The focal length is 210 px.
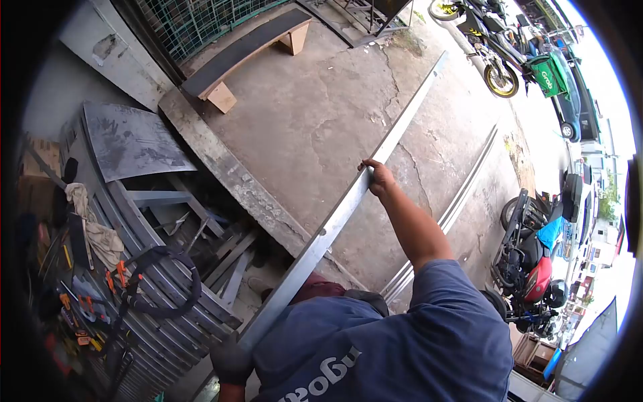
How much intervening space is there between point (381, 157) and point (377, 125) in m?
0.770

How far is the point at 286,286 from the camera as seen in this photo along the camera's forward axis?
48.2 centimetres

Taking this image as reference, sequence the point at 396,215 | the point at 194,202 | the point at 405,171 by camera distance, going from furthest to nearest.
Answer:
the point at 405,171, the point at 194,202, the point at 396,215

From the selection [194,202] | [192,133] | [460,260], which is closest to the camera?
[192,133]

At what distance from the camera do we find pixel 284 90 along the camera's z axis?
3.626ft

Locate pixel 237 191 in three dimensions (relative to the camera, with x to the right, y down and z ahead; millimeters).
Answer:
(-454, -72, 987)

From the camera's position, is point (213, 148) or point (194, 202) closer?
point (213, 148)

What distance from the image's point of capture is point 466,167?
1625mm

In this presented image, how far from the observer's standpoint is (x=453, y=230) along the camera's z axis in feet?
5.125

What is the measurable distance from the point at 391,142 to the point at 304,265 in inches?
20.42

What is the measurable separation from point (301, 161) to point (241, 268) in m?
0.685

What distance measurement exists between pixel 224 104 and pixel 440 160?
1624 millimetres

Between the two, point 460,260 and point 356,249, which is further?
point 460,260

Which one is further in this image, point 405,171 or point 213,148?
point 405,171

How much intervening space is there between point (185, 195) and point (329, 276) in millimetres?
1014

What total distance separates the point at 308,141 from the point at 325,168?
193 mm

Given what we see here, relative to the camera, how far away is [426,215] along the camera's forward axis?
0.458 meters

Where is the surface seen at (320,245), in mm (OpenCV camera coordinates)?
(-18, 107, 543)

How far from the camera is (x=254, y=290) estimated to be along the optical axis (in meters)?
1.392

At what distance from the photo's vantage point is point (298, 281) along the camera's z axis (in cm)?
50.1

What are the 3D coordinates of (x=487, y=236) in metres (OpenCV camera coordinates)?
(1.778, 0.345, 1.755)

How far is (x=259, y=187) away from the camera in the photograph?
3.395 feet

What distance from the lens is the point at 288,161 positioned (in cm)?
115.9
